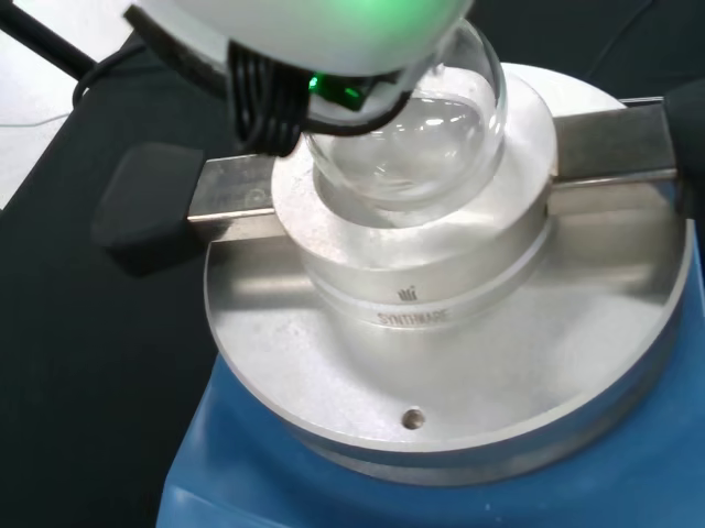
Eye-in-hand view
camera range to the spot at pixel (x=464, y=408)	16.5 cm.
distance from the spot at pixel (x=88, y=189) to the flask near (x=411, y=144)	29.2 cm.
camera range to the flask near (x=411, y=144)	15.7 cm.
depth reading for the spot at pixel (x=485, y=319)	17.7 cm.
